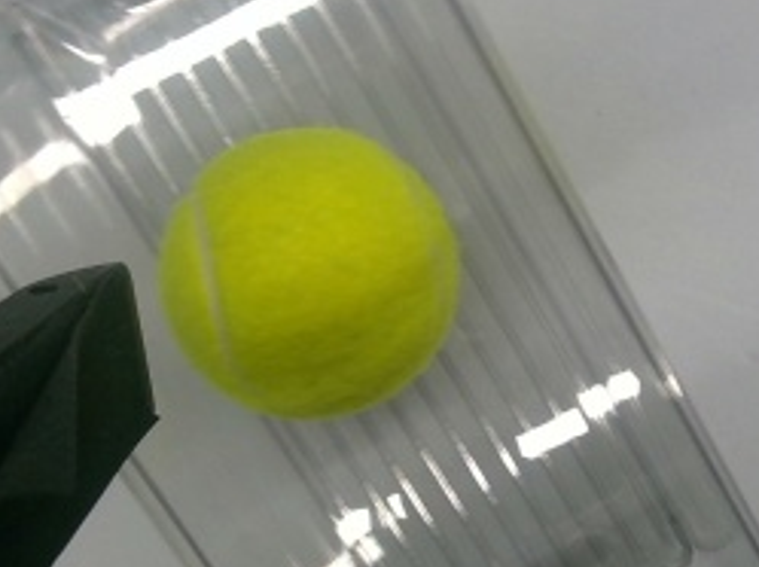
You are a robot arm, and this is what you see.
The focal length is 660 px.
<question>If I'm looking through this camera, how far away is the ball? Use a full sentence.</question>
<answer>The range from the camera to the ball is 119 mm.</answer>
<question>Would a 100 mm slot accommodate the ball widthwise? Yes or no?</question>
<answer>yes</answer>
